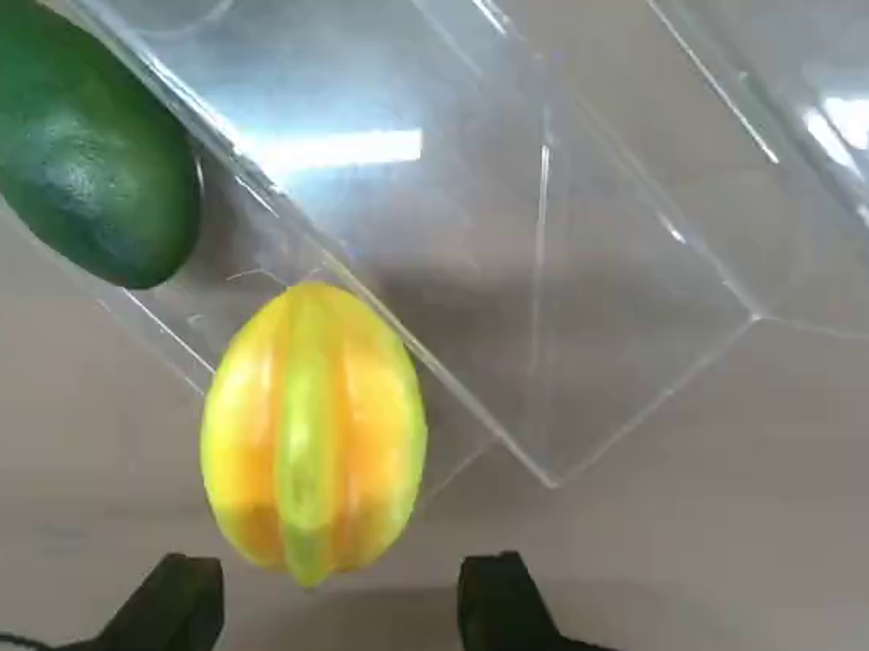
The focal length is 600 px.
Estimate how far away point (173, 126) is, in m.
0.185
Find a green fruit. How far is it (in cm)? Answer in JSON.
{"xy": [73, 140], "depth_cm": 16.8}
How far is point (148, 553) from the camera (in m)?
0.297
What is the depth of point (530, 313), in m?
0.264
